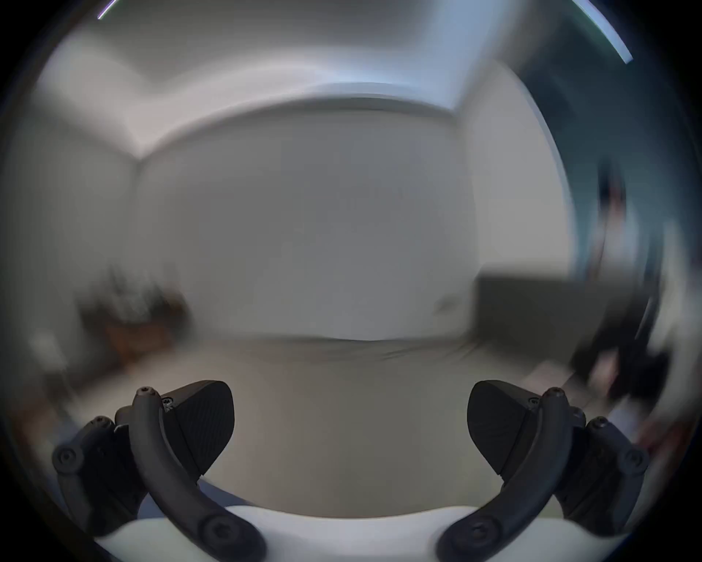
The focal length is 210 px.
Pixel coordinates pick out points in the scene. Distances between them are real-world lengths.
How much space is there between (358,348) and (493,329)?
0.901 m

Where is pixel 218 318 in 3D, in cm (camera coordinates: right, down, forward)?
(-95.8, 26.2, 129.2)

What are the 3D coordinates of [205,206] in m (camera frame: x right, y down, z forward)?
(-1.089, -0.566, 1.239)

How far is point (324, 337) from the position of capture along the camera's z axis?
4.379 feet

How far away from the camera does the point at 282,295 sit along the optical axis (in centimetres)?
135.5

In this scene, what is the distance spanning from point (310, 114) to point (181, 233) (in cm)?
137.2

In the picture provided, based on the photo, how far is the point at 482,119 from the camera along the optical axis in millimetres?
1196

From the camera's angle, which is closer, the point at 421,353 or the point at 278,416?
the point at 278,416

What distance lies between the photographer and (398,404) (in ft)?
2.252

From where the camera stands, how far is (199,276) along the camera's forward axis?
126.6cm

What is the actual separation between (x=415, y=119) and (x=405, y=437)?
6.821 ft

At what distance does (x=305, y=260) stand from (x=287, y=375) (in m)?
0.783

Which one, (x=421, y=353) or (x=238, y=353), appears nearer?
(x=238, y=353)

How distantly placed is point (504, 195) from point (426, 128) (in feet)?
2.804

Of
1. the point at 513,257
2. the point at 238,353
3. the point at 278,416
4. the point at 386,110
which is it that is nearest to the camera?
the point at 278,416

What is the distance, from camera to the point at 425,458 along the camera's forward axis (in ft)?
1.363

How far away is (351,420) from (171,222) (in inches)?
71.50

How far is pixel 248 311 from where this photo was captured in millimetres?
1331

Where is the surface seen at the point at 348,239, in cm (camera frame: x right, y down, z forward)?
(-1.9, -28.6, 138.2)

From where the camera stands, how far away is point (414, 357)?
117.2 centimetres

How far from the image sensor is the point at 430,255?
1459mm

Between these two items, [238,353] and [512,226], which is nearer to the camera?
[238,353]

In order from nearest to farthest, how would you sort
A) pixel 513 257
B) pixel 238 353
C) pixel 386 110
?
1. pixel 238 353
2. pixel 513 257
3. pixel 386 110
